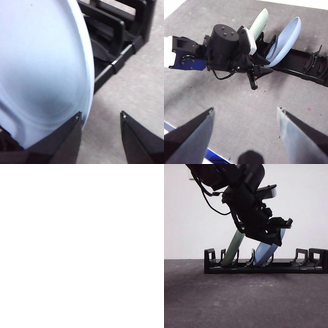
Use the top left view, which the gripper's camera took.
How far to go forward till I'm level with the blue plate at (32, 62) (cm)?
4.7 cm
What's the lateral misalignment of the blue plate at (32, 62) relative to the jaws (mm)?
61 mm left
